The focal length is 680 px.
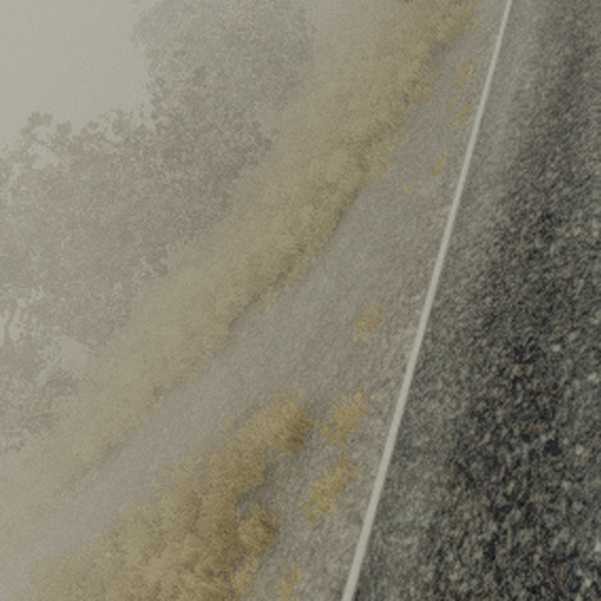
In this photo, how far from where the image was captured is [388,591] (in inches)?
219

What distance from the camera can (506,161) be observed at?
775 centimetres

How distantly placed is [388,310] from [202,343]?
7106mm

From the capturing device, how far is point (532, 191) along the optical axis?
22.4ft

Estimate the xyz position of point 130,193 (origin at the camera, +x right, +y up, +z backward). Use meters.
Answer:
(-4.98, 3.37, -21.32)

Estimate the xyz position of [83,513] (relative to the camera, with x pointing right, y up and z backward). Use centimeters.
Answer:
(-452, -446, -1638)

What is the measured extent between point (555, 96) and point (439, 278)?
2620 mm

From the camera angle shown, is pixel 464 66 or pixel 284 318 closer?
pixel 464 66

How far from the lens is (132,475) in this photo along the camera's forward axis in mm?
14954

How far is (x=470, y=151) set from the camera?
8.95 meters

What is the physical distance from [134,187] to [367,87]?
7.85 m

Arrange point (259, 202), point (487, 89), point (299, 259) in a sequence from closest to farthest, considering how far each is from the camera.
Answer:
point (487, 89) → point (299, 259) → point (259, 202)

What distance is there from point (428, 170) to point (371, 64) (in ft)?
24.5

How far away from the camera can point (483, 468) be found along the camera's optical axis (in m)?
5.26

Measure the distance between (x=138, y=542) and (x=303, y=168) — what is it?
9.74 meters

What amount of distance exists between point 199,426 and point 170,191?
9.24 metres

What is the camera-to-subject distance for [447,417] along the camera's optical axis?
605 centimetres

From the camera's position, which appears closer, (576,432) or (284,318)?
(576,432)

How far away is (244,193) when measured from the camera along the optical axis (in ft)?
70.2

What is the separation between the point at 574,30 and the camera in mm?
8077

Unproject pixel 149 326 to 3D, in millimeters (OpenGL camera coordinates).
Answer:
(-4205, -608, -20903)

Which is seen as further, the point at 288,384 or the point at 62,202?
the point at 62,202

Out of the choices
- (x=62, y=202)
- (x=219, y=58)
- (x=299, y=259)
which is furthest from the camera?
(x=219, y=58)
